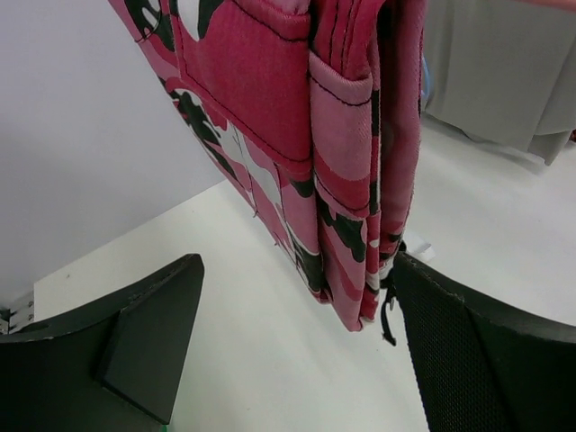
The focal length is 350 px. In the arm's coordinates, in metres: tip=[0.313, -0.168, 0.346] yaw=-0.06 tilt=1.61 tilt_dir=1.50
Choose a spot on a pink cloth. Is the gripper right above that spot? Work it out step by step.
Pink cloth: pixel (299, 98)
Spot straight below the gripper: (361, 428)
Offset right in the picture: about 0.016 m, ignoring height (the point only appears left of the landing spot because of the viewpoint)
Offset up in the picture: about 0.020 m
Picture right, in the arm's axes = (cos(yaw), sin(yaw)) = (cos(-0.06), sin(-0.06)) = (0.998, -0.060)
Picture up, in the arm's axes = (-sin(yaw), cos(yaw)) = (0.060, 0.998)
Move = offset right * picture right + offset up * picture up = 0.016 * (0.998, -0.060) + 0.020 * (0.060, 0.998) = (0.017, 0.019) m
New position = tip + move = (0.313, -0.168) + (0.017, 0.019) = (0.330, -0.149) m
Distance to move = sqrt(0.017^2 + 0.019^2) = 0.025 m
Lined up (within 0.02 m)? 0.025 >= 0.02, so no
